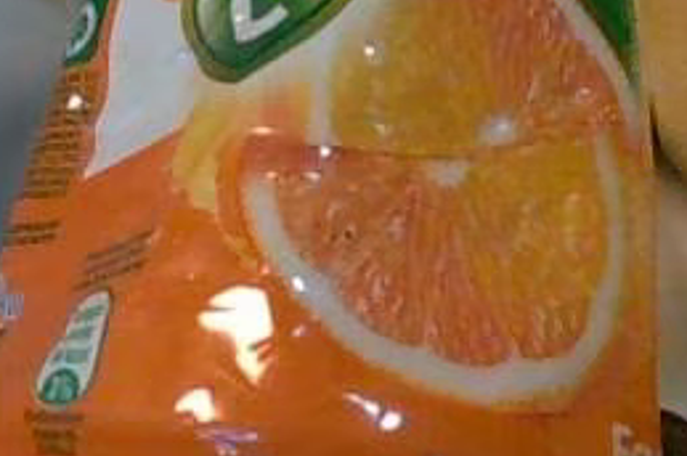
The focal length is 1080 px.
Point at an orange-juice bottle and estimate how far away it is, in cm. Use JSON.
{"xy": [327, 218], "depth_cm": 7.1}
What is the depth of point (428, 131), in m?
0.074
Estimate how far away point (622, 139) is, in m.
0.079
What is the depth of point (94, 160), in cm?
8.2
